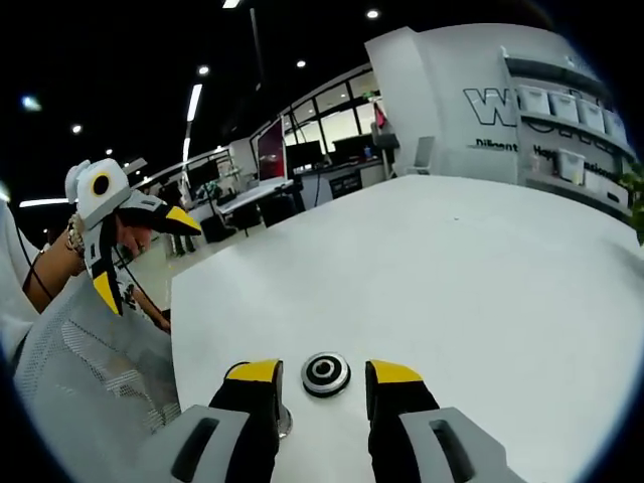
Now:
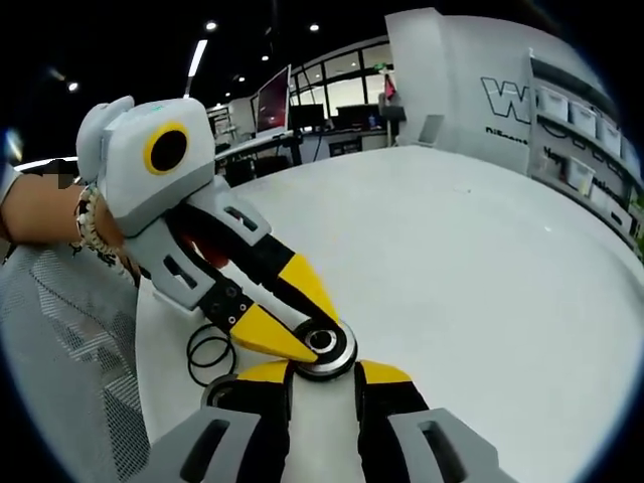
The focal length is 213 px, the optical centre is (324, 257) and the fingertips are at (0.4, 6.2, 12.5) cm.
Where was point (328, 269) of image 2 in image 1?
[336, 309]
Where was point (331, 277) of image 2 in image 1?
[336, 317]
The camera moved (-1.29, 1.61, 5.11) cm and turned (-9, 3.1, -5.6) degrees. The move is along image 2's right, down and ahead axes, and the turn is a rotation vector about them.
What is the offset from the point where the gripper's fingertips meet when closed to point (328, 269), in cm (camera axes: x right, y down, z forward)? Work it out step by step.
Same point in image 1: (336, 309)
Lens distortion: small
Without the rotation = (336, 309) rotated by (9, -3.1, 5.6) degrees = (321, 275)
Shift in x = 321 - 328 = -7 px, too small to triangulate
Depth ≈ 20.7 cm
Right of the camera = (x - centre x) × depth / focal length = (328 - 324) × 20.7 / 213 = 0.4 cm
Down from the camera = (y - centre y) × depth / focal length = (269 - 257) × 20.7 / 213 = 1.2 cm
From the fingertips = (right, down, depth) - fingertips = (0.4, 1.2, 20.7) - (0.4, 6.2, 12.5) = (0.0, -5.0, 8.2) cm
Would the fingertips close on that exact spot? no
